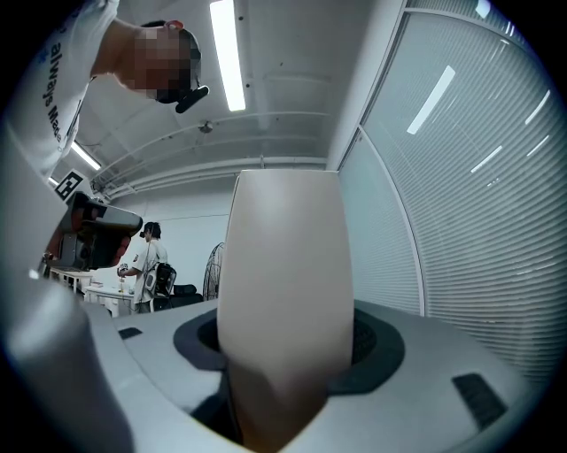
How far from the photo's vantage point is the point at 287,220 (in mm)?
69

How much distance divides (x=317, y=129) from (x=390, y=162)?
1.985m

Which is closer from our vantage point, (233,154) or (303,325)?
(303,325)

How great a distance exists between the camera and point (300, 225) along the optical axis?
69 mm

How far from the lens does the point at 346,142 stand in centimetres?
127.8

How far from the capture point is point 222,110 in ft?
5.861

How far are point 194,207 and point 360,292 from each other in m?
2.823

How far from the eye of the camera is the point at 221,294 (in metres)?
0.059

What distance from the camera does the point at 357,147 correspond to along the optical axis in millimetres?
1116

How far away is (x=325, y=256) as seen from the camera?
0.212 ft

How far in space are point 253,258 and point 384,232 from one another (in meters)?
1.109

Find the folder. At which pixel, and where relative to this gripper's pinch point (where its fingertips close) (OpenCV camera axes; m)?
(285, 283), offset (0.007, -0.027, -0.047)

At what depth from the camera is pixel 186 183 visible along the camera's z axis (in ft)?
7.744

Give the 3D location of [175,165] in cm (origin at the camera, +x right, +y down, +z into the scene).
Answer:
(-242.0, -136.3, 232.8)

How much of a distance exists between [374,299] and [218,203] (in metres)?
2.558

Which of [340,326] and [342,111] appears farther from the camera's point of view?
[342,111]

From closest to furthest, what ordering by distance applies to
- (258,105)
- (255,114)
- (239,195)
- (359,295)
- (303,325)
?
(303,325) → (239,195) → (359,295) → (255,114) → (258,105)

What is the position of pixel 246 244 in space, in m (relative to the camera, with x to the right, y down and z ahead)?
(-0.020, 0.009, 0.066)
